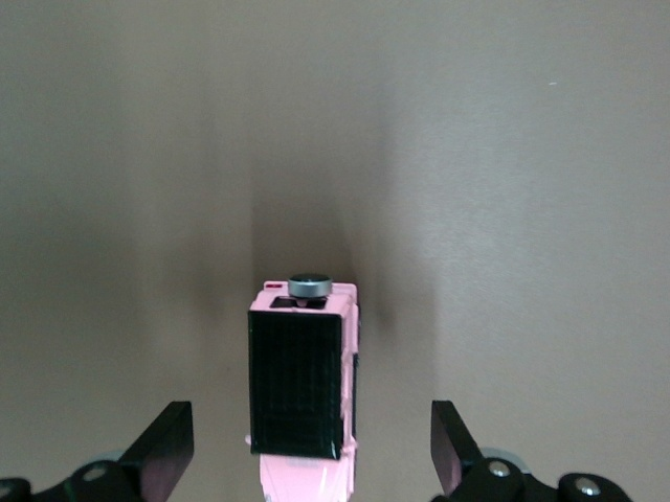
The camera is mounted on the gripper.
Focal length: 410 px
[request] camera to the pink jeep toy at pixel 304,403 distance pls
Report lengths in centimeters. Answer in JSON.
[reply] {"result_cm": 16.1}
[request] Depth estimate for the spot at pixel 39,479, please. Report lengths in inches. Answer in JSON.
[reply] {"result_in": 10.0}
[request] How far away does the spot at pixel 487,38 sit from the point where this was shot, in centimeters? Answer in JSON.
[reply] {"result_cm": 19.3}
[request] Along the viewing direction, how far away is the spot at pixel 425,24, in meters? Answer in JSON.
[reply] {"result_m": 0.195}
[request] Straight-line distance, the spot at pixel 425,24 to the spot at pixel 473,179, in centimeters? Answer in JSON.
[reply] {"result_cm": 7.9}
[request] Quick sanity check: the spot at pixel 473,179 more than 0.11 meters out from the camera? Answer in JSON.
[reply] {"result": true}
